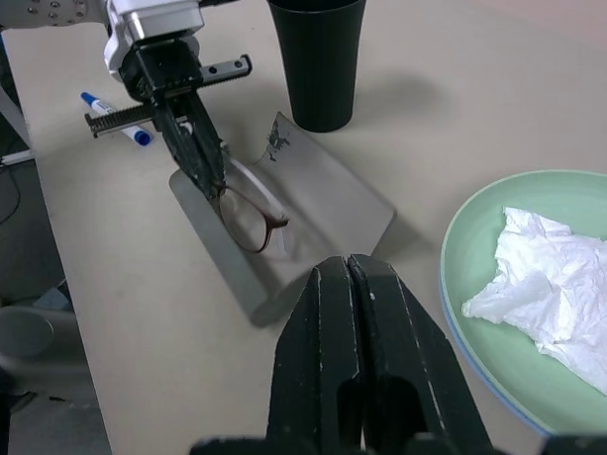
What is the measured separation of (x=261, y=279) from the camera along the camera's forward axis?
0.261 meters

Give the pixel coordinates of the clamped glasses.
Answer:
[249, 217]

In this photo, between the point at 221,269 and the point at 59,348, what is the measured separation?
0.888ft

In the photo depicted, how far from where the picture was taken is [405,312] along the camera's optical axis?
72 mm

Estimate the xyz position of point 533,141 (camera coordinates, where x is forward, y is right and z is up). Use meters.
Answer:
(0.348, 0.206, 0.077)

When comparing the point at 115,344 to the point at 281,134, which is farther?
the point at 281,134

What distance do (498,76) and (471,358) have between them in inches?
12.99

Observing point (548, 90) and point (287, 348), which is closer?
point (287, 348)

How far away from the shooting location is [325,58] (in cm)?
31.3

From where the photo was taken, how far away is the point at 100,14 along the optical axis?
0.289 meters

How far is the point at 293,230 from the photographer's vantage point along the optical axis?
29.5cm

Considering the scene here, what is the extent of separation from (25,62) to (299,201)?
0.460 metres

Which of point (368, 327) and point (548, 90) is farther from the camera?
point (548, 90)

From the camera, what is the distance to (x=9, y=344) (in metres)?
0.375

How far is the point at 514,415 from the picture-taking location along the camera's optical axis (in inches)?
8.37

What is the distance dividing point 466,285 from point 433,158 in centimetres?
13.2

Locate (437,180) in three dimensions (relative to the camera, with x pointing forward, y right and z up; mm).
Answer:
(326, 111, 39)

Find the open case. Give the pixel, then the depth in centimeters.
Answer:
(315, 215), 31.1 centimeters

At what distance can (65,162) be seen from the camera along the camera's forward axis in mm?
380
